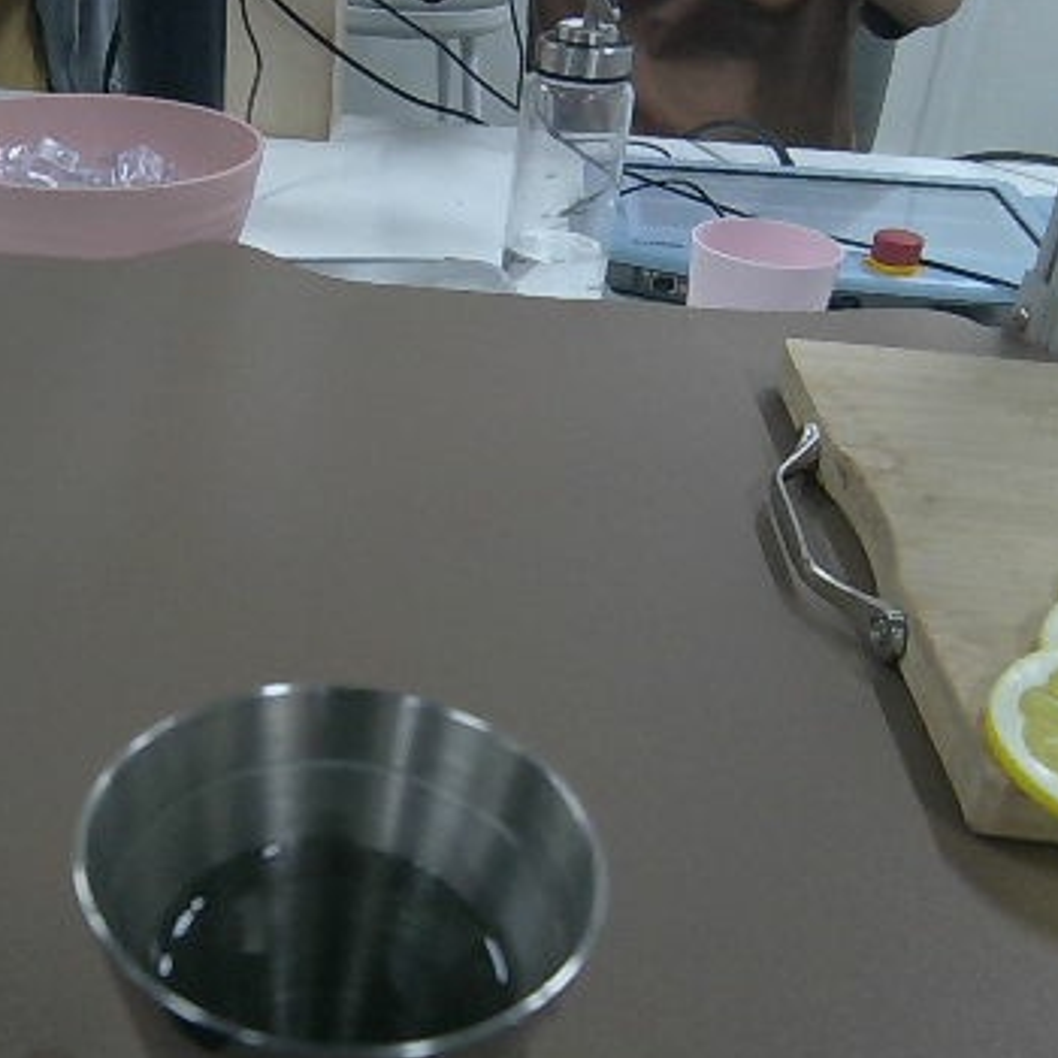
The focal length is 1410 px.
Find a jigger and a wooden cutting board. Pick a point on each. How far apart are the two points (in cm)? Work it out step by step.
Jigger: at (340, 890), depth ≈ 14.8 cm
Wooden cutting board: at (977, 473), depth ≈ 41.3 cm
Gap in the image plane ≈ 19.6 cm
Depth gap = 41.3 − 14.8 = 26.5 cm
Straight-line distance = √(gap in the image plane² + depth gap²) = √(19.6² + 26.5²) = 33.0 cm
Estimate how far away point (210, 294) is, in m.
0.554
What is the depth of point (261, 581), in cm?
37.7
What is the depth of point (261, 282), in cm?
56.6
